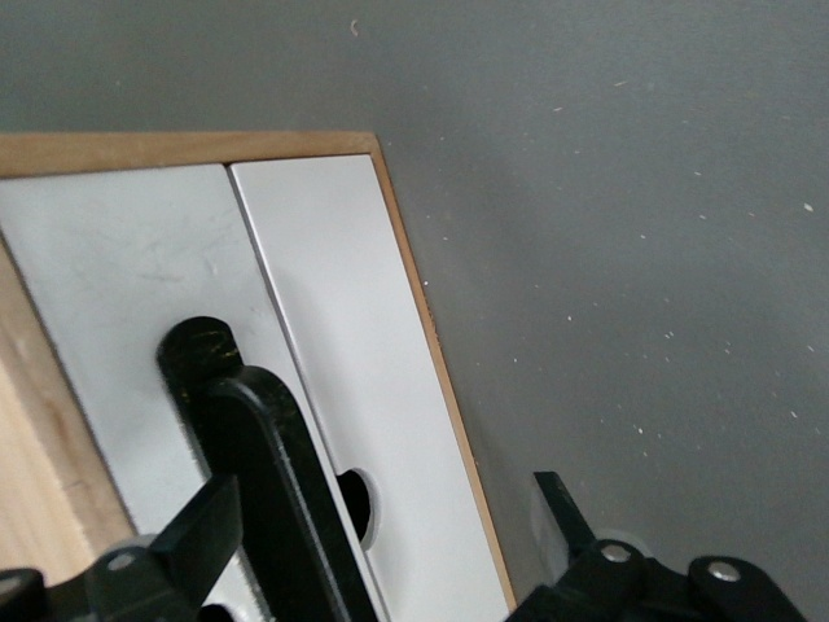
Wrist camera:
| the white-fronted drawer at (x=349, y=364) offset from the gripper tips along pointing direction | 72 mm |
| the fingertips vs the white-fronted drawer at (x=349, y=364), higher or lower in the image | lower |
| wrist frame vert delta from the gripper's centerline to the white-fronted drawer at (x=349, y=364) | 34 mm up |
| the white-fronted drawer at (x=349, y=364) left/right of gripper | left |
